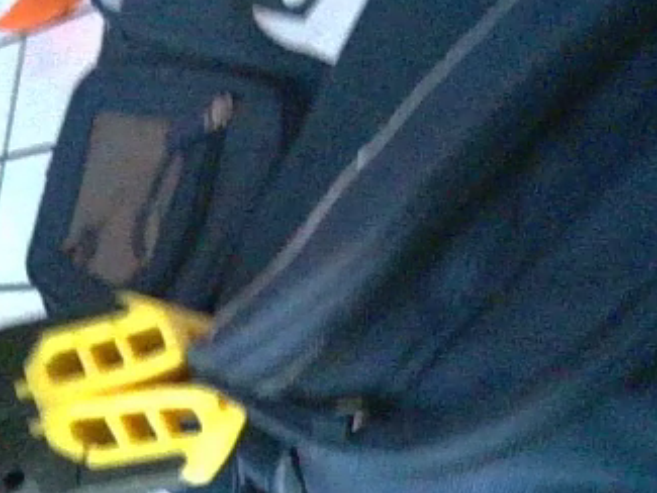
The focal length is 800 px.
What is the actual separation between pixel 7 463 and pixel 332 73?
171mm

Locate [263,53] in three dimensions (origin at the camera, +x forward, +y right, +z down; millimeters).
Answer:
(323, -26, -76)

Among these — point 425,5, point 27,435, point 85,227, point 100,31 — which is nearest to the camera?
point 27,435

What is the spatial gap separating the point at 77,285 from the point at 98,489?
8.01 inches

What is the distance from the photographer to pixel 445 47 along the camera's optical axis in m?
0.256

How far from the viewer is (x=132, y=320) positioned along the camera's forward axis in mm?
222

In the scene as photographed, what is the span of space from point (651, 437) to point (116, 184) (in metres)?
0.273

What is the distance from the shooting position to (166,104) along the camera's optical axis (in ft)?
1.186

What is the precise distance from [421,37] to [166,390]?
0.139m

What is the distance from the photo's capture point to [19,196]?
564mm

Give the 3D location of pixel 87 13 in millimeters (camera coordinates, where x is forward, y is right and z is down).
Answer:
(567, -170, -164)

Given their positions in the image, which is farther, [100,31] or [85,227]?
[100,31]

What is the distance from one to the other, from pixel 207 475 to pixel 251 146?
0.463ft

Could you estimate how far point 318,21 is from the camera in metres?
0.310

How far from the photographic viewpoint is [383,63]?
0.271 m

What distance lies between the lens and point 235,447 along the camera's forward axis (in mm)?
260

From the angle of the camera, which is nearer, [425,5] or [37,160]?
[425,5]

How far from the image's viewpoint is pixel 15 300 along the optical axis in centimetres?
53.7

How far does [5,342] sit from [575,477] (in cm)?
14.9

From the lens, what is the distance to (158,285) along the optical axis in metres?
0.345

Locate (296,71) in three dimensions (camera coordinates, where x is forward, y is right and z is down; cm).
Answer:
(31.1, -1.3, -6.6)

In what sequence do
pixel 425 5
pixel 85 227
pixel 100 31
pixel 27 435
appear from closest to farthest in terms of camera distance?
pixel 27 435 → pixel 425 5 → pixel 85 227 → pixel 100 31
